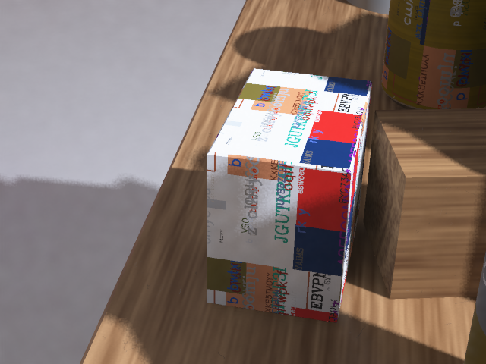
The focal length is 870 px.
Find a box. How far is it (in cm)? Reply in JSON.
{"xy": [286, 193], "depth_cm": 30.5}
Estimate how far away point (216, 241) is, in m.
0.322
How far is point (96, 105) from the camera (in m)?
2.353
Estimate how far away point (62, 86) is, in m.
2.454
